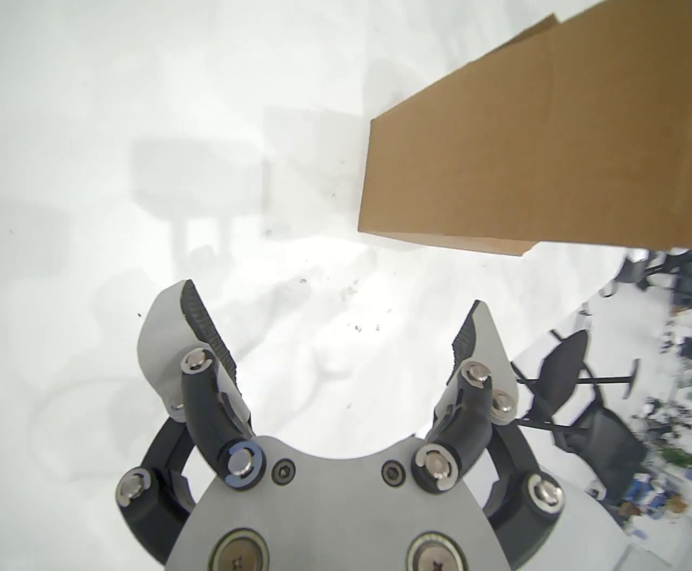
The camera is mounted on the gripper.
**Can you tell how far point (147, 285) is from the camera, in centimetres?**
Somewhere near 14.1 cm.

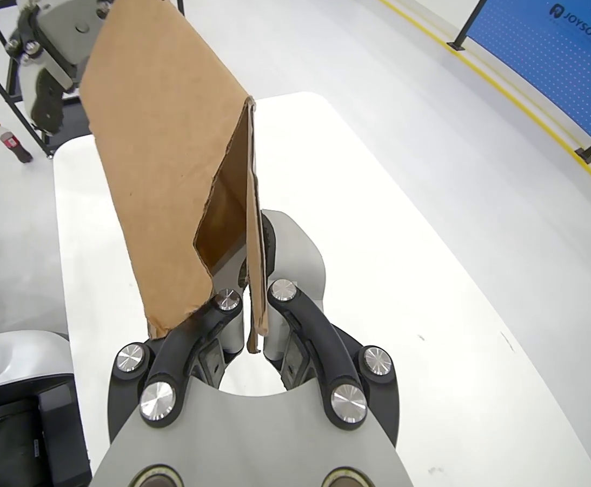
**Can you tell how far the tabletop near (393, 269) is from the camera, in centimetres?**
Somewhere near 44.7 cm.

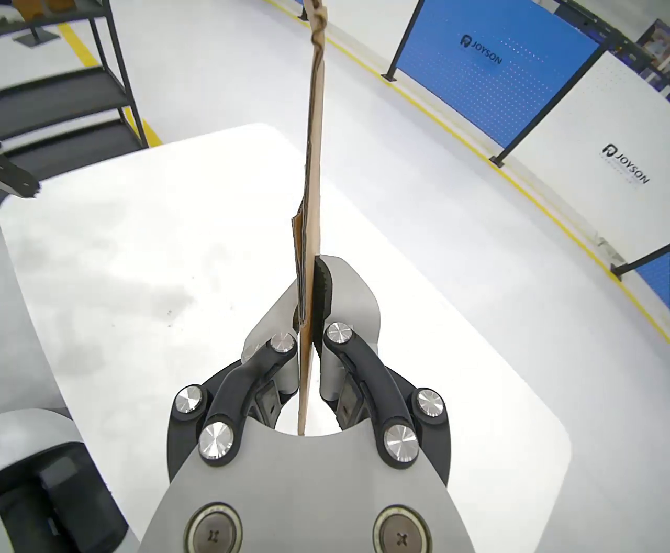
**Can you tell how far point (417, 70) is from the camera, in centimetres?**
Somewhere near 236.3 cm.

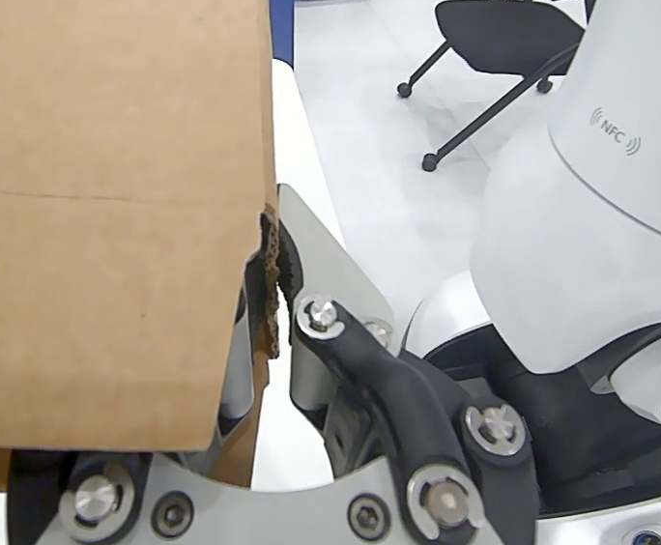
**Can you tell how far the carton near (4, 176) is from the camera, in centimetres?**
Somewhere near 6.5 cm.

